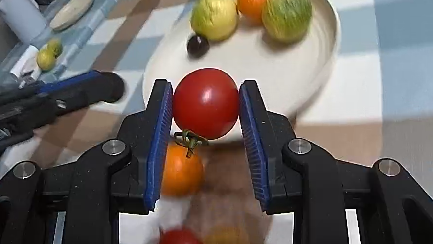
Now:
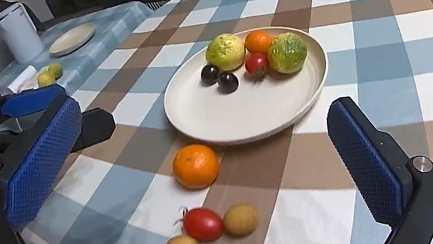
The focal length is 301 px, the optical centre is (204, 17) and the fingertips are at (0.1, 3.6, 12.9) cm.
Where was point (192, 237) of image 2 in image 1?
out of view
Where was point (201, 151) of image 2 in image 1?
[180, 153]
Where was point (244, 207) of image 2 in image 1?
[228, 230]
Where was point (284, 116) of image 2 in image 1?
[285, 100]
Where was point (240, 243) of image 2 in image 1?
out of view
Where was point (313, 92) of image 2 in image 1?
[322, 66]
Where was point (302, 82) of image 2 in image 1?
[308, 51]
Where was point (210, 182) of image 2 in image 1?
[194, 190]
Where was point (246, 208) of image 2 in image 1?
[229, 231]
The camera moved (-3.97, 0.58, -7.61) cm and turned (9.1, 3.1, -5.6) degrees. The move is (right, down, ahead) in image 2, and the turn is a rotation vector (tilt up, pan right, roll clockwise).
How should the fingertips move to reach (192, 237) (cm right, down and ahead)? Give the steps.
Match in image 1: out of view, so can't triangulate
Depth by eye ≈ 19.8 cm
Right of the camera ≈ -1.0 cm
Down from the camera ≈ 18.1 cm
Offset = (right, down, depth) - fingertips = (-1.0, 18.1, 19.8) - (0.1, 3.6, 12.9) = (-1.1, 14.5, 6.9) cm
Between the fingers? no
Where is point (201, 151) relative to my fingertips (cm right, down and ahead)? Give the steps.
Match in image 1: (180, 153)
Lens distortion: large, but it has little effect on this depth
Corrected for the turn = (180, 153) rotated by (-9.1, -3.1, 5.6) degrees = (144, 213)
Parallax in y = 213 - 151 = 62 px
Pixels from centre = 213 - 17 = 196 px
Depth = (focal length · move down - pixels from centre · move ahead) / parallax = (301 · 0.58 - 196 · (-7.61)) / 62 = (174.58 - (-1491.56)) / 62 = 1666.14 / 62 = 26.9 cm
Right of the camera ≈ -0.2 cm
Down from the camera ≈ 12.9 cm
Offset = (right, down, depth) - fingertips = (-0.2, 12.9, 26.9) - (0.1, 3.6, 12.9) = (-0.3, 9.3, 14.0) cm
Between the fingers? no
